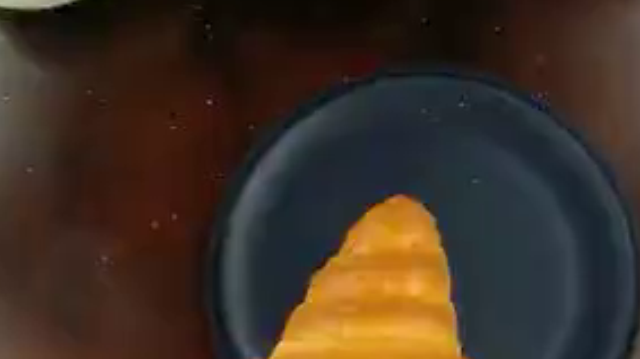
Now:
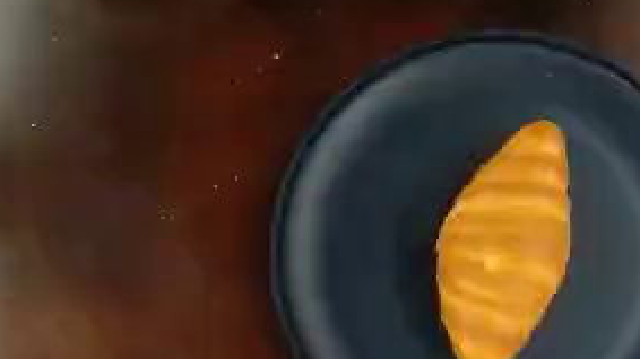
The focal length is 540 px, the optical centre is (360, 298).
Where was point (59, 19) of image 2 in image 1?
[6, 80]
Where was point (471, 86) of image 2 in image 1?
[391, 122]
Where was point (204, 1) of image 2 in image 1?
[141, 56]
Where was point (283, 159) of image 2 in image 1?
[220, 199]
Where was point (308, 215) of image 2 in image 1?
[243, 251]
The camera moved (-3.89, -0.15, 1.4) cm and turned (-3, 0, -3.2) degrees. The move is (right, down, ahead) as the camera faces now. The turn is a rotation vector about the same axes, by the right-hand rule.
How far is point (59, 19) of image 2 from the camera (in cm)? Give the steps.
Match in image 1: (6, 80)
Lens distortion: small
Without the rotation = (6, 80) rotated by (3, 0, 3.2) degrees = (11, 26)
Parallax in x = 11 - 59 = -48 px
Pixels from centre = 11 - 360 = -349 px
Depth = (focal length * move right - pixels from centre * move ahead) / parallax = (540 * (-3.89) - (-349) * 1.4) / (-48) = (-2100.6 - (-488.6)) / (-48) = -1612 / (-48) = 33.6 cm
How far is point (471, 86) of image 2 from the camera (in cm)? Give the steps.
Match in image 1: (391, 122)
Lens distortion: small
Without the rotation = (391, 122) rotated by (3, 0, 3.2) degrees = (402, 92)
Parallax in x = 402 - 471 = -69 px
Pixels from centre = 402 - 360 = 42 px
Depth = (focal length * move right - pixels from centre * move ahead) / parallax = (540 * (-3.89) - 42 * 1.4) / (-69) = (-2100.6 - 58.8) / (-69) = -2159.4 / (-69) = 31.3 cm
